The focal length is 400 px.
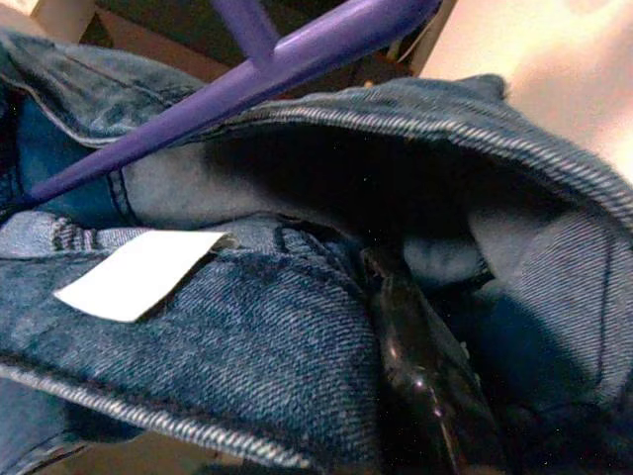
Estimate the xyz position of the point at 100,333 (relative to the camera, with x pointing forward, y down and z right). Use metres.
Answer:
(0.063, 0.015, -0.035)

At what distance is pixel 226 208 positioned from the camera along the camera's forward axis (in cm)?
10.9

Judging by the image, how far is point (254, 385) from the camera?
5.5cm

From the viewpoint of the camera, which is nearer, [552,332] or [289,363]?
[289,363]

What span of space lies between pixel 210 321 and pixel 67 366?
23 millimetres

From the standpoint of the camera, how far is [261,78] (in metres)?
0.064

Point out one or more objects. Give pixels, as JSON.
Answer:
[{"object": "white label", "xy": [139, 273]}]

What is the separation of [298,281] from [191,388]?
0.023 m

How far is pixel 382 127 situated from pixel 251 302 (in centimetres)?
3.6

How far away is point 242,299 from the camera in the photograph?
6.3 cm

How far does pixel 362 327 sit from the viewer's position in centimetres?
6.1

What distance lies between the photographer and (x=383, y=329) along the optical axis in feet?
0.204

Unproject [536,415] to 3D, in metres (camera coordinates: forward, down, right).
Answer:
(0.074, 0.033, 0.041)

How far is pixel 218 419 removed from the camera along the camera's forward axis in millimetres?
55

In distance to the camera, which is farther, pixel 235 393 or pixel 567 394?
pixel 567 394

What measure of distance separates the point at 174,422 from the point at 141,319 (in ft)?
0.060

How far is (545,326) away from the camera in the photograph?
7.9cm
